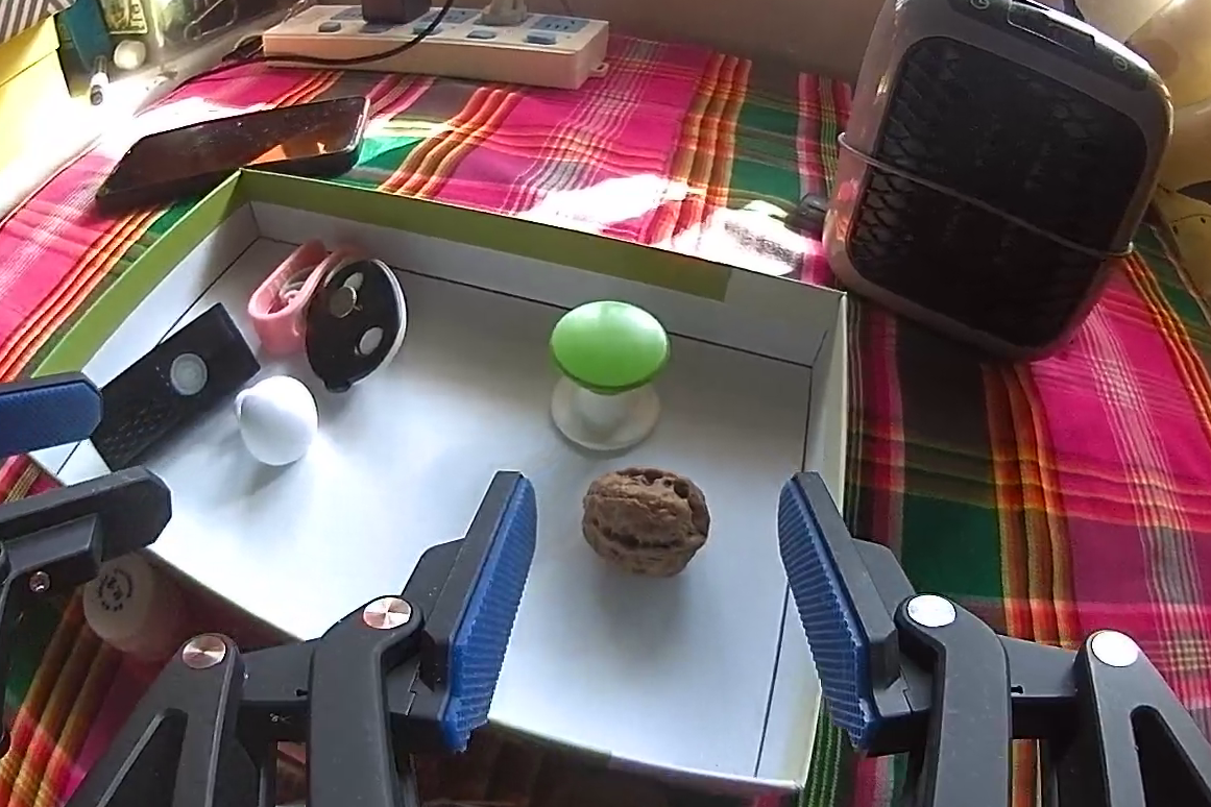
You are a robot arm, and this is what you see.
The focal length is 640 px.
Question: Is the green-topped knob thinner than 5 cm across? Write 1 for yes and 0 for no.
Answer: 1

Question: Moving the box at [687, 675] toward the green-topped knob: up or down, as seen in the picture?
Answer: Up

